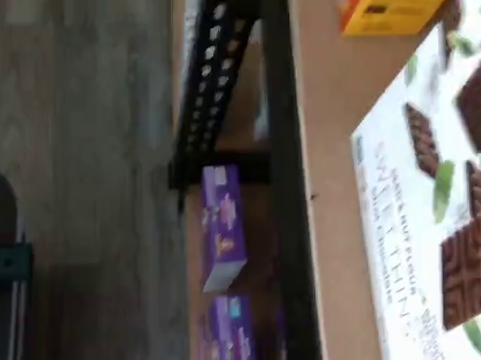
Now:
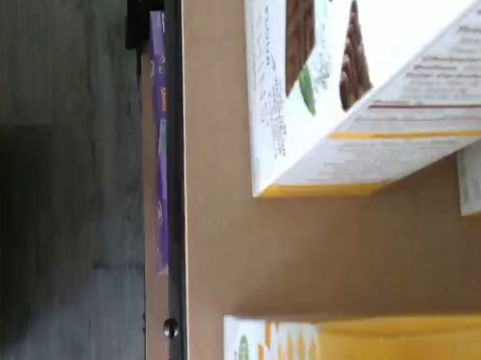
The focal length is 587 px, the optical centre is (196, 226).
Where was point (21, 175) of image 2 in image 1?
[70, 311]
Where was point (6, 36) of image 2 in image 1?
[59, 183]
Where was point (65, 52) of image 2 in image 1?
[112, 195]
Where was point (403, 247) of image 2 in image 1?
out of view
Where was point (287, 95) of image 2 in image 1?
[447, 330]
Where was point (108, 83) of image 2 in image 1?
[151, 223]
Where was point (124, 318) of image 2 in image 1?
out of view
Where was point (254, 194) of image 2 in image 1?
out of view
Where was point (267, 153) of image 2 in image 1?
out of view
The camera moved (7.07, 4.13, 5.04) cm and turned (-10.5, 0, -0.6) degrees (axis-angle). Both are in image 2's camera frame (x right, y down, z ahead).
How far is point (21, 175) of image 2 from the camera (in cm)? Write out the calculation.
Match in image 1: (70, 311)
Lens distortion: small
Corrected for the turn = (70, 311) rotated by (10.5, 0, 0.6) degrees = (71, 202)
Shift in x = 71 - 21 = 50 px
Pixels from centre = 71 - 196 = -125 px
Depth = (focal length · move right - pixels from centre · move ahead) / shift = (587 · 7.07 - (-125) · 5.04) / 50 = (4150.09 - (-630)) / 50 = 4780.09 / 50 = 95.6 cm
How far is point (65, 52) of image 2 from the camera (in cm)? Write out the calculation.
Match in image 1: (112, 195)
Lens distortion: small
Corrected for the turn = (112, 195) rotated by (10.5, 0, 0.6) degrees = (111, 84)
Shift in x = 111 - 65 = 46 px
Pixels from centre = 111 - 196 = -85 px
Depth = (focal length · move right - pixels from centre · move ahead) / shift = (587 · 7.07 - (-85) · 5.04) / 46 = (4150.09 - (-428.4)) / 46 = 4578.49 / 46 = 99.5 cm
